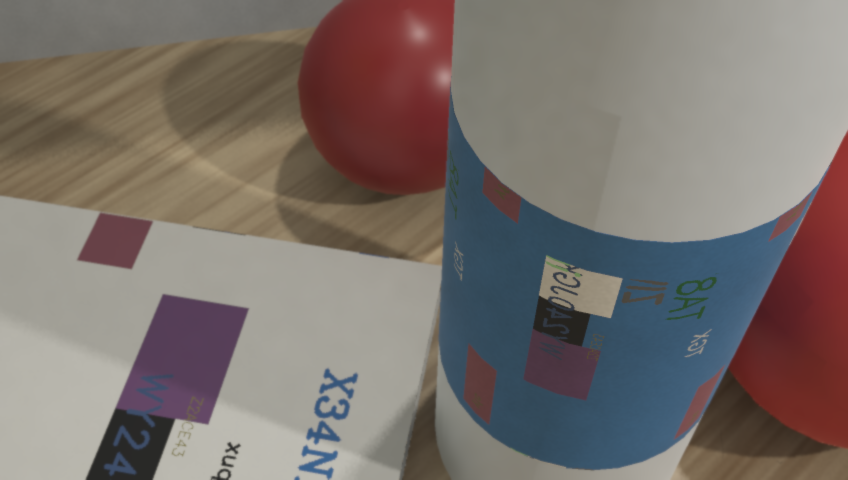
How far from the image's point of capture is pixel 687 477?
0.240 metres

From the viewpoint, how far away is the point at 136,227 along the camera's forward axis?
0.272m

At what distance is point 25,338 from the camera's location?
0.821 feet

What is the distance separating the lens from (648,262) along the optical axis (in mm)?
142

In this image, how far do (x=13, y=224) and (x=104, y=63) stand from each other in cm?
7.5

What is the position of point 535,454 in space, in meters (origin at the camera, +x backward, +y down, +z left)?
(-0.197, 0.042, -0.022)

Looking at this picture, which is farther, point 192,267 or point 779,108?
point 192,267

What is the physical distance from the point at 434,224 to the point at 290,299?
5.1 cm

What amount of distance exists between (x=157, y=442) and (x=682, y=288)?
5.44 inches

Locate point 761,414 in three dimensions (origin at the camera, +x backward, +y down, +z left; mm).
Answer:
(-250, 44, -85)

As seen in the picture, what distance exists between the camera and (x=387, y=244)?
0.281 metres

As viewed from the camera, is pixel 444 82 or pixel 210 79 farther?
pixel 210 79

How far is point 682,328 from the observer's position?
15.7 cm

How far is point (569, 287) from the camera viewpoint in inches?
5.96

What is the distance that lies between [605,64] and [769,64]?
0.019 m

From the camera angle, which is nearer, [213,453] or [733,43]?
[733,43]

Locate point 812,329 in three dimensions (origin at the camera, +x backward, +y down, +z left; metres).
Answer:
(-0.204, 0.018, -0.079)

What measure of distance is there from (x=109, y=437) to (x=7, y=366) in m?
0.034

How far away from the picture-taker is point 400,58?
24.8 cm

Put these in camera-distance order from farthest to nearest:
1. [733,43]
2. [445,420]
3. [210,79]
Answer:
1. [210,79]
2. [445,420]
3. [733,43]

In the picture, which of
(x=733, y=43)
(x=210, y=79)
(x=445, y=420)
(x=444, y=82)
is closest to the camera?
(x=733, y=43)

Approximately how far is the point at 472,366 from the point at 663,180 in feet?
0.239

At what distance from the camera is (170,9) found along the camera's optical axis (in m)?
0.319
